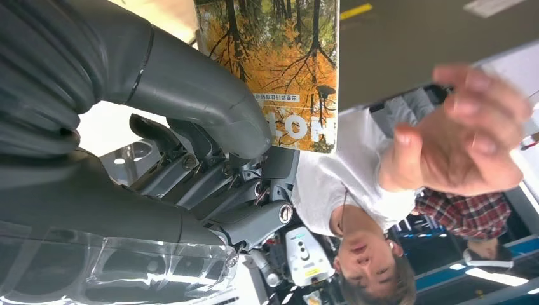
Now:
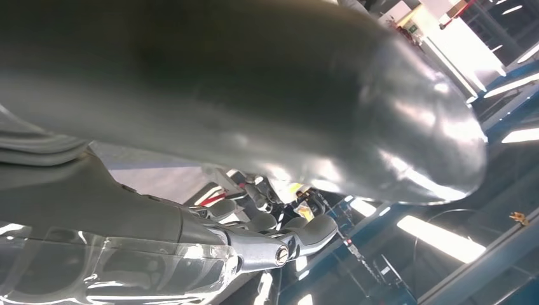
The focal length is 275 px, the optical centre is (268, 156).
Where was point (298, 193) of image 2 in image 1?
[313, 279]
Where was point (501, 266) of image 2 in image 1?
out of view
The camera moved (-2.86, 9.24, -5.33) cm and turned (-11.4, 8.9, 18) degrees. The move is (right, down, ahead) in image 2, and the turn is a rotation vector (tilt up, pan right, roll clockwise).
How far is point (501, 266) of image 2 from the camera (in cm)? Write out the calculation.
Same point in image 1: out of view, so can't triangulate
Estimated depth: about 198.4 cm
